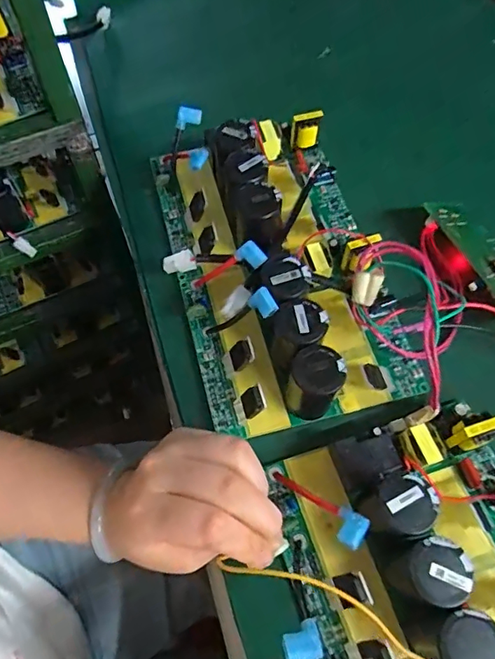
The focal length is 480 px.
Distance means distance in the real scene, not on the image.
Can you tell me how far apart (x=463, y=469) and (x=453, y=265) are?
0.157m

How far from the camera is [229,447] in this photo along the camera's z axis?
0.253 m

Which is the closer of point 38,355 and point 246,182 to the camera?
point 246,182

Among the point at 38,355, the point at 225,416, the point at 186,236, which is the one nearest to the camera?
the point at 225,416

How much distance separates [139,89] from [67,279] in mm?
259

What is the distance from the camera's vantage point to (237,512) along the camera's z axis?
233mm

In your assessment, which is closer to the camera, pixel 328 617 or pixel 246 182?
pixel 328 617

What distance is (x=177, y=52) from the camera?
46.1cm

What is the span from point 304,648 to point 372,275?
0.199m

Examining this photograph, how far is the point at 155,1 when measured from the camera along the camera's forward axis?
19.59 inches

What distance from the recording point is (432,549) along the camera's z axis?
223mm

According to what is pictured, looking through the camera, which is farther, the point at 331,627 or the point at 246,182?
the point at 246,182

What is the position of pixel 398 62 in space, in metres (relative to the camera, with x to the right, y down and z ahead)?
(0.144, -0.254, 0.461)

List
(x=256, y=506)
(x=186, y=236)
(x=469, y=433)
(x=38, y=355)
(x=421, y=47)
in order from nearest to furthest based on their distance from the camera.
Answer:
(x=256, y=506) → (x=469, y=433) → (x=186, y=236) → (x=421, y=47) → (x=38, y=355)

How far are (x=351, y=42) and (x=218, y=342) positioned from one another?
1.095ft

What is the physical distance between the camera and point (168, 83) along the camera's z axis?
44.4 centimetres

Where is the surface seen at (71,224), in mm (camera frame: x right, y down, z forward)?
(-175, -104, 469)

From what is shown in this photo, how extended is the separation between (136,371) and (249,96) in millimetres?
490

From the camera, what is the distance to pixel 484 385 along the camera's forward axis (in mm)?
319

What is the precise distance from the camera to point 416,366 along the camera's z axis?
314mm

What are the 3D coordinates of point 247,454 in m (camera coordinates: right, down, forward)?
(0.000, 0.067, 0.254)

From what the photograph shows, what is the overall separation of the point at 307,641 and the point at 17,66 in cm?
45.9

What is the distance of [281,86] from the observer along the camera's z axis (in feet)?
1.550
